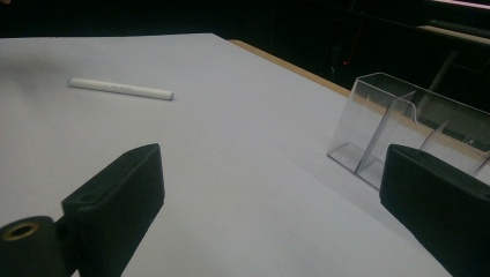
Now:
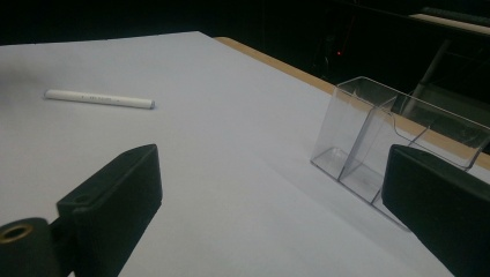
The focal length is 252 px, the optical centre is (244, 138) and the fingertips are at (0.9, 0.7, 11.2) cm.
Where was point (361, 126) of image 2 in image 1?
[377, 125]
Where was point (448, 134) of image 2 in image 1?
[461, 135]
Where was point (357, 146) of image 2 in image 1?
[373, 144]
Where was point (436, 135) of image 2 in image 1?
[448, 136]
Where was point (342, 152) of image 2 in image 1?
[357, 148]
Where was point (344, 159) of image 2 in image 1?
[361, 155]
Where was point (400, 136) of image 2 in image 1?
[413, 136]
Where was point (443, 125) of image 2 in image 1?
[454, 126]
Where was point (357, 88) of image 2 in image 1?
[375, 84]
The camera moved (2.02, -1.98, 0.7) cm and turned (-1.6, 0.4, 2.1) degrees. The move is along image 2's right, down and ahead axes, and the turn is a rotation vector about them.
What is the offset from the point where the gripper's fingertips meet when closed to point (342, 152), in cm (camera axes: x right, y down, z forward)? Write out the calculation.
Same point in image 1: (357, 148)
Lens distortion: small, but the point shifts too little to triangulate reliably
Depth ≈ 26.9 cm
Right of the camera = (x - centre x) × depth / focal length = (342 - 244) × 26.9 / 252 = 10.5 cm
Down from the camera = (y - centre y) × depth / focal length = (152 - 138) × 26.9 / 252 = 1.5 cm
From the fingertips = (right, down, depth) - fingertips = (10.5, 1.5, 26.9) - (0.9, 0.7, 11.2) = (9.6, 0.8, 15.7) cm
Would the fingertips close on that exact spot? no
